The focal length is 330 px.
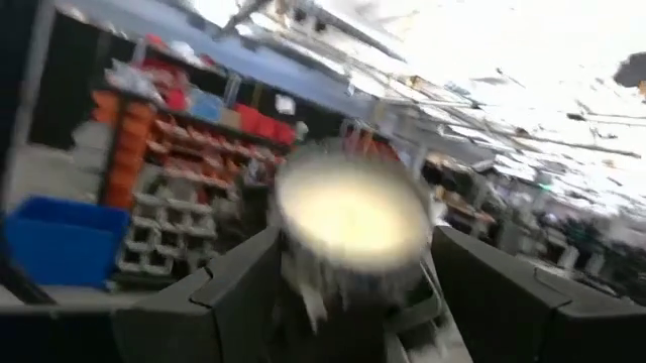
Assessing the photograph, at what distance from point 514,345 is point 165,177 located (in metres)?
2.27

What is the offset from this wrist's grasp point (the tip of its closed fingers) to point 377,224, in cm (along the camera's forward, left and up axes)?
(-0.3, -0.6, 0.5)

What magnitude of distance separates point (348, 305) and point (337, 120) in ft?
17.73

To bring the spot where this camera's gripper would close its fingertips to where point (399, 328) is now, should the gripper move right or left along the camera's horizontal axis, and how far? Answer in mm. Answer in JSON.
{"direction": "right", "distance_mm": 31}

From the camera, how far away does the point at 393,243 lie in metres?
0.10

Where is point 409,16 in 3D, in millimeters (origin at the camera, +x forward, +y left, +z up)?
(3975, -1040, 2044)

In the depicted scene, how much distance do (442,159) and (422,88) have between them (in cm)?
134.2

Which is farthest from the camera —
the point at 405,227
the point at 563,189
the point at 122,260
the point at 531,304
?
the point at 563,189

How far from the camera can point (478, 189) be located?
19.356 ft

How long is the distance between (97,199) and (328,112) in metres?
3.70

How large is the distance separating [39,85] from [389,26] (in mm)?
4134

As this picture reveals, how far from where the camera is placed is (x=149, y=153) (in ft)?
6.92

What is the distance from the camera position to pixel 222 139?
7.048 ft

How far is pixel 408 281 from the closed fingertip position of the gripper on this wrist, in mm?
21

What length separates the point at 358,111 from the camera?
5514 mm

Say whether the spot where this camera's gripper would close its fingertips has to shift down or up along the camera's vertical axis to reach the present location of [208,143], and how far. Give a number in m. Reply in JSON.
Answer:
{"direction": "up", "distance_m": 0.276}

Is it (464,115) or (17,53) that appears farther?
(464,115)

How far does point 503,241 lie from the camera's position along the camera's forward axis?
338.6 centimetres

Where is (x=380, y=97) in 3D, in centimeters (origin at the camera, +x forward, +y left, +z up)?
(559.1, -95.4, 147.7)

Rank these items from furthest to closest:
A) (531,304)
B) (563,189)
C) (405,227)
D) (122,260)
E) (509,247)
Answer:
(563,189), (509,247), (122,260), (405,227), (531,304)

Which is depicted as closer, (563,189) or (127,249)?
(127,249)

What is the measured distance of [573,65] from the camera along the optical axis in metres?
3.67

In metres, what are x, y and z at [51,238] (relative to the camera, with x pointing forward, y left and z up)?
(1.782, 1.499, -0.302)

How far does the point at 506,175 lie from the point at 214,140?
5.42 metres

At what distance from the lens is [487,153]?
5903 mm

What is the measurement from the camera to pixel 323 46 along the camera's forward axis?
496.2 centimetres

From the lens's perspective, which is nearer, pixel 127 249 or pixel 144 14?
pixel 127 249
